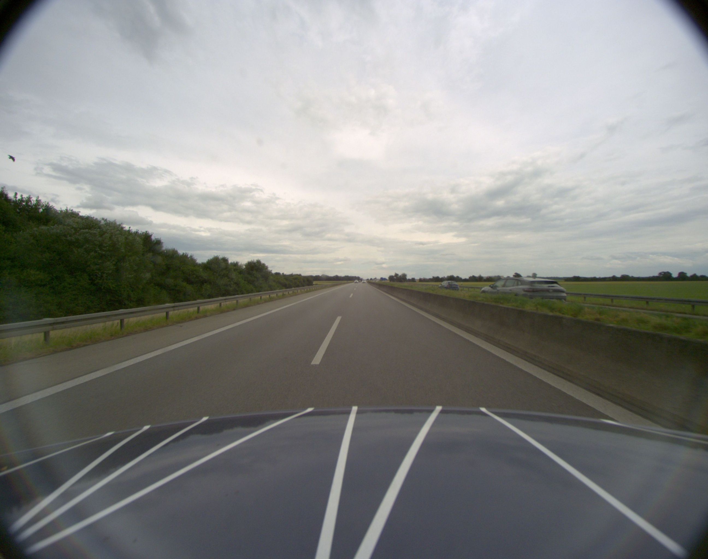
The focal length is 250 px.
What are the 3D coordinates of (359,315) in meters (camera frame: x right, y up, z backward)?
(0.18, -1.53, -11.46)

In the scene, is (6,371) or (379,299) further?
(379,299)

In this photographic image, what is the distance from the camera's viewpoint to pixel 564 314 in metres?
5.11

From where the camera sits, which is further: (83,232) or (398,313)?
(83,232)

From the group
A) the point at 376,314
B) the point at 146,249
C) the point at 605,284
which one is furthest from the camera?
the point at 146,249

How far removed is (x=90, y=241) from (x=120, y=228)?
2.89m

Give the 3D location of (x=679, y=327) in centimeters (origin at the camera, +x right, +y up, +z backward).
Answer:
(533, -74, -408)

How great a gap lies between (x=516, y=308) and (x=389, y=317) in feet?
16.4

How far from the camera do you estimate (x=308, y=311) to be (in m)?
13.3

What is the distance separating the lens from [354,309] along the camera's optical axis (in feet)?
44.9

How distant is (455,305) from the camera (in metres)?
8.62

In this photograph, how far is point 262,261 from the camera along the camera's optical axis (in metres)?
77.6

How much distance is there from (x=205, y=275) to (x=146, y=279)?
14.3 meters

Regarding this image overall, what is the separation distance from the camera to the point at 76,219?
2631cm

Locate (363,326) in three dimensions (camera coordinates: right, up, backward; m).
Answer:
(0.28, -1.56, -8.89)

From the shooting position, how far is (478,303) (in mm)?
8079

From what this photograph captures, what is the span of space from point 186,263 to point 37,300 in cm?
2602

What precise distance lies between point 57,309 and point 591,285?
35.7 metres

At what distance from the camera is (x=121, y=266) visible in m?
27.2

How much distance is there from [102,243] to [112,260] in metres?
1.85

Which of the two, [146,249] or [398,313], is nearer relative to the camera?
[398,313]

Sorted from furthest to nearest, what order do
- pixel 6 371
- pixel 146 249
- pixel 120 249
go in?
pixel 146 249
pixel 120 249
pixel 6 371

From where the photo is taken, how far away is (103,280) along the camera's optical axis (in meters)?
26.0
